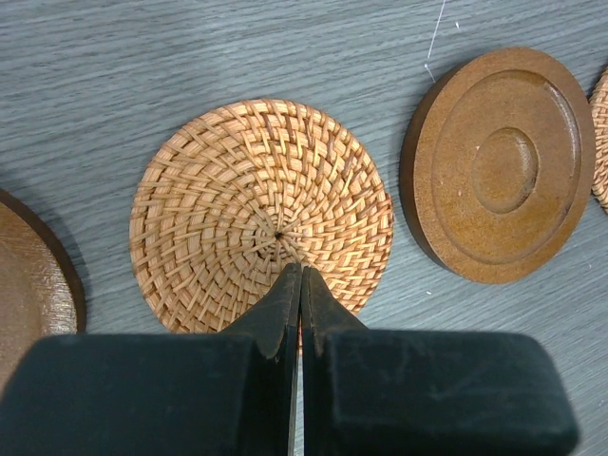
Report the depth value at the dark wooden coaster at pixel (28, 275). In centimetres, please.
12.0

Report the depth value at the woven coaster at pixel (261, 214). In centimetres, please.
14.5

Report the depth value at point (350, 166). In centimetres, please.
15.1

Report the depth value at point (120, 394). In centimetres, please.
3.1

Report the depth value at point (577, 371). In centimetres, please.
23.0

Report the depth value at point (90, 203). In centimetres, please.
13.1

